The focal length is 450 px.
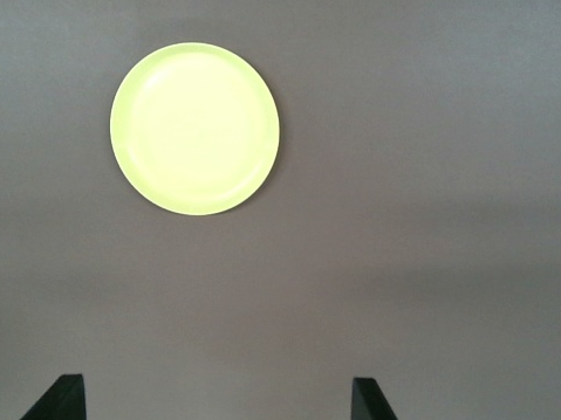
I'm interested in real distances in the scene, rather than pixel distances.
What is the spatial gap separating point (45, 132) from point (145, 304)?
0.23 m

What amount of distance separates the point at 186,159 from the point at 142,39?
0.14 metres

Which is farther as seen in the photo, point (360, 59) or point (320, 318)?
point (320, 318)

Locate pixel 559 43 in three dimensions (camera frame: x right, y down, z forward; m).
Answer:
(0.289, -0.172, 0.490)

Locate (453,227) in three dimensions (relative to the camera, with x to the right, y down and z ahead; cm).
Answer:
(19.8, 2.0, 53.0)

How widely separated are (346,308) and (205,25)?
359mm

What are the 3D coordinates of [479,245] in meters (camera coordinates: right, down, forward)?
(0.229, 0.041, 0.535)

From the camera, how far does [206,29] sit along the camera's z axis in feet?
1.58

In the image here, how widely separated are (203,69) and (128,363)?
0.37 meters

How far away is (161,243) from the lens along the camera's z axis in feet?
1.74

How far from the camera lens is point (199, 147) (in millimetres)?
504

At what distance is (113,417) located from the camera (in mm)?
579

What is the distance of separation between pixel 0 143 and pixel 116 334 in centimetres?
26.6

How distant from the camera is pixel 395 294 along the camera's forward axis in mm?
546

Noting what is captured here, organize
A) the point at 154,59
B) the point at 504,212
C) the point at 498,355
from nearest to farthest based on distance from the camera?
the point at 154,59
the point at 504,212
the point at 498,355

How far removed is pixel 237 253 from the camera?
1.752 ft

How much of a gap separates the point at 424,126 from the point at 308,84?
0.442ft

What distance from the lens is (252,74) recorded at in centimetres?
47.6

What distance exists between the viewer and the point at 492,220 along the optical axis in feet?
1.74

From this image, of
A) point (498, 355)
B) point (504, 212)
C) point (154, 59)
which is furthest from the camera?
point (498, 355)

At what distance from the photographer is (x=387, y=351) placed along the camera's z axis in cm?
56.2

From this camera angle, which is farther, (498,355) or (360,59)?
(498,355)
